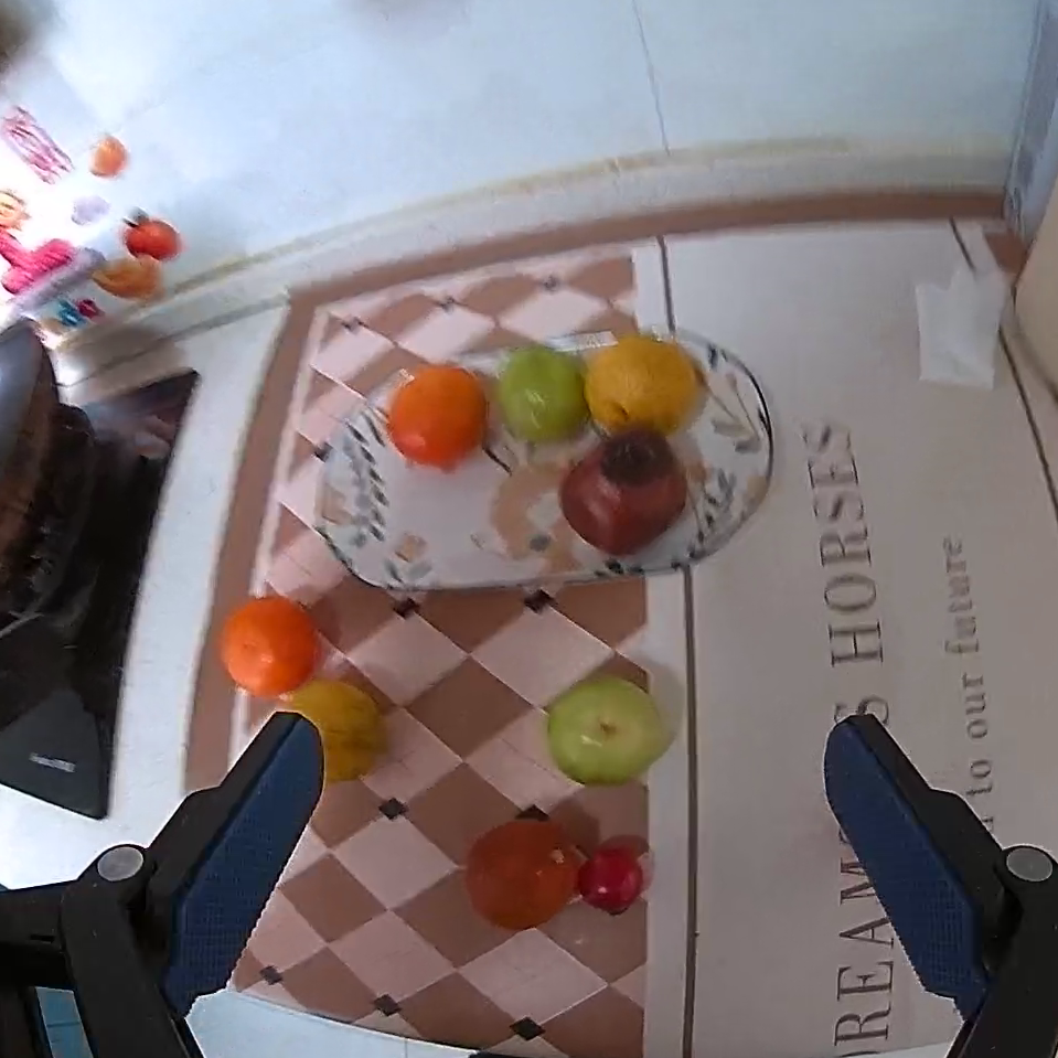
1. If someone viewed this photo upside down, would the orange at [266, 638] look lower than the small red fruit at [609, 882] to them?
yes
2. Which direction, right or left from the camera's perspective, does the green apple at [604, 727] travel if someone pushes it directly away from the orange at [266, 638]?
right
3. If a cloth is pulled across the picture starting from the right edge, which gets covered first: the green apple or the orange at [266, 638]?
the green apple
